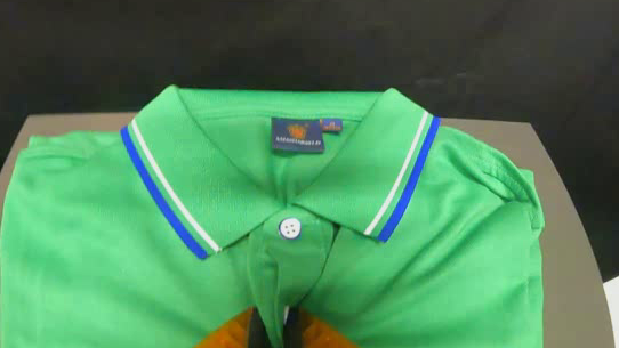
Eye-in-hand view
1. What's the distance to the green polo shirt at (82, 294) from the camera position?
Roughly 133 mm
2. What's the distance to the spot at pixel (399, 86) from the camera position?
Roughly 701 mm
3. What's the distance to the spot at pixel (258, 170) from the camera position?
Roughly 182 mm
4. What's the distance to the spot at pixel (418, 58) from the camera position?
Roughly 645 mm
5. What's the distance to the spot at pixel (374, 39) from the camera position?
Roughly 596 mm
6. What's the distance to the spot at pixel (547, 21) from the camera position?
Roughly 573 mm
